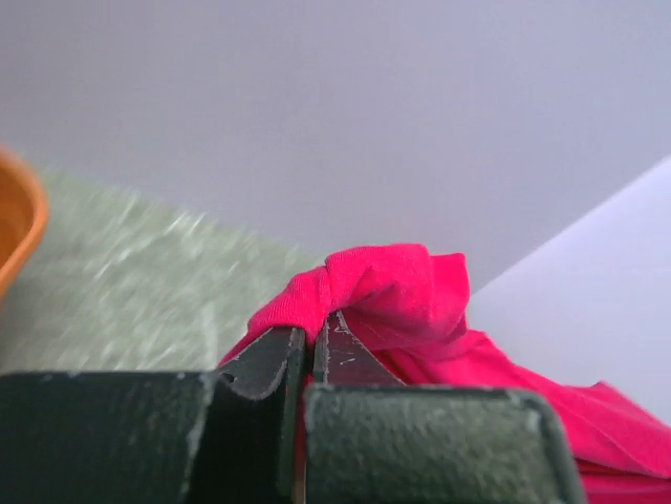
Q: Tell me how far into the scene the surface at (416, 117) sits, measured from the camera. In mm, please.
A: It's about 597 millimetres away.
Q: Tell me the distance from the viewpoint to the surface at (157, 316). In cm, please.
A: The depth is 49.5 centimetres.
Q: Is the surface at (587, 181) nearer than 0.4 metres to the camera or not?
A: nope
